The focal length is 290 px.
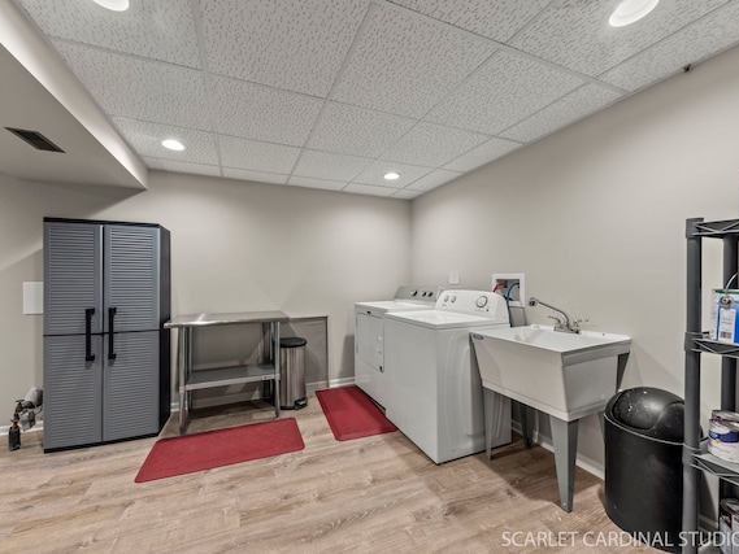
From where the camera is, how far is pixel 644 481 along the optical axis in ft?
4.92

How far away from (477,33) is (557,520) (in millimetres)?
2446

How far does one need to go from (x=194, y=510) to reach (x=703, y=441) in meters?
2.54

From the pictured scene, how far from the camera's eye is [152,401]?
2347 mm

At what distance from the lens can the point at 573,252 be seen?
84.5 inches

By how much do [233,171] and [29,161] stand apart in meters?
1.44

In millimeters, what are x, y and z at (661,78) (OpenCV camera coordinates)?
(1603, -1098, 1712)

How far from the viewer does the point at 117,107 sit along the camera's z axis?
1.73 m

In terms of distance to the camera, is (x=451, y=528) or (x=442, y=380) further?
(x=442, y=380)

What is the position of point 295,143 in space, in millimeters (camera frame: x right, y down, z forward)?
(-602, -1070, 2301)

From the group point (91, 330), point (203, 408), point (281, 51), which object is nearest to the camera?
point (281, 51)

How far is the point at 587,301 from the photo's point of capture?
2.06 metres

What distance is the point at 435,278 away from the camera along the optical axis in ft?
11.5

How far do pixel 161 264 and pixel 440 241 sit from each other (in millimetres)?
2859

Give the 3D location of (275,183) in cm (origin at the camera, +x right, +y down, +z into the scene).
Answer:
(-108, -107, 327)

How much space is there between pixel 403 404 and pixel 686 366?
65.0 inches

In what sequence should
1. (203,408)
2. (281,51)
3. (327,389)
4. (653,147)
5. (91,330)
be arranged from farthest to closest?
(327,389) > (203,408) > (91,330) > (653,147) > (281,51)

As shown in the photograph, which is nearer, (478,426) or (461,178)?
(478,426)

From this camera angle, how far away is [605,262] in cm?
197

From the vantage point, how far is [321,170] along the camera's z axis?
2.90 meters

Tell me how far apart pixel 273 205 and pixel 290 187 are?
30 cm

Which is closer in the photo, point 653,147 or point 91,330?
point 653,147

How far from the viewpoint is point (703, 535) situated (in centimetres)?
156
